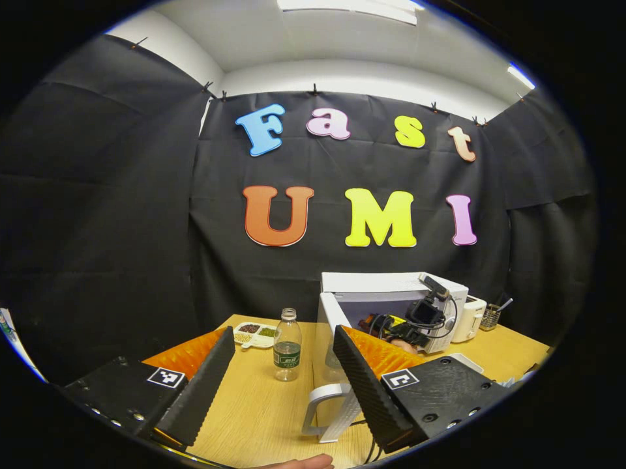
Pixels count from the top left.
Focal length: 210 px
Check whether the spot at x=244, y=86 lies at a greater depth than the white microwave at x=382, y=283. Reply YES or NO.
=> YES
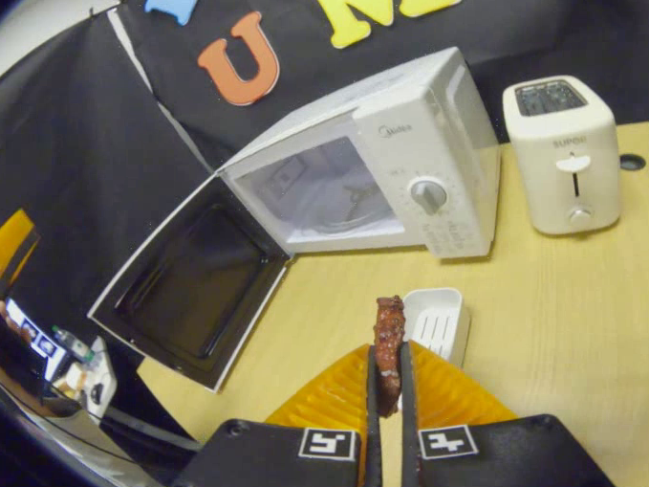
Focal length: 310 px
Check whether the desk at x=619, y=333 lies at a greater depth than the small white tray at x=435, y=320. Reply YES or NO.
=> NO
